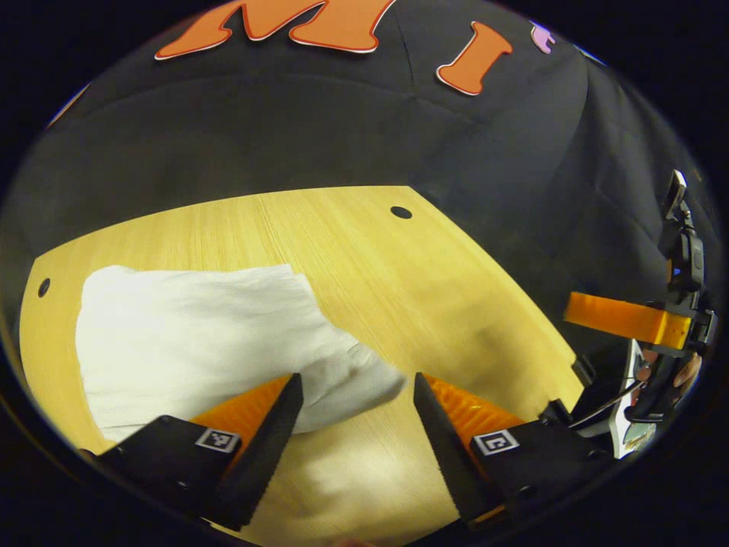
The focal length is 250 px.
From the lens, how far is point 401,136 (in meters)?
0.54

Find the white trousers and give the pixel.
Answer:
[200, 334]

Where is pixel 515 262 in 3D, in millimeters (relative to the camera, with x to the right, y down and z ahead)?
(482, -42, 666)

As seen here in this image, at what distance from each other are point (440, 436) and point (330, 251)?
0.41 meters

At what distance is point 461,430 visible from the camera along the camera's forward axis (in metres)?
0.08

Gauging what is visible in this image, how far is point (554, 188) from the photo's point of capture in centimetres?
47.0

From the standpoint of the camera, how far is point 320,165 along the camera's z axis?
1.702 feet

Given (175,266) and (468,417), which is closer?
(468,417)

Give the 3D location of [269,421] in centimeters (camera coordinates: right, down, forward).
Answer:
(-4.4, 7.9, 8.8)

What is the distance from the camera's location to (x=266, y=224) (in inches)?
18.52

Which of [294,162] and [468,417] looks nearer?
[468,417]

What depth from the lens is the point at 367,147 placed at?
0.53 m

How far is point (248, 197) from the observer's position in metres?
0.51

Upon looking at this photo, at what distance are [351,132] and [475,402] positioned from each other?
58.0cm

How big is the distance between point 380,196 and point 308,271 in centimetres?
38.0

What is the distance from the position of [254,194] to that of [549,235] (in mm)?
806

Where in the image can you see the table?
(405,273)

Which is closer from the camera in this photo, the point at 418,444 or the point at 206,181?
the point at 418,444

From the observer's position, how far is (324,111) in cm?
39.1
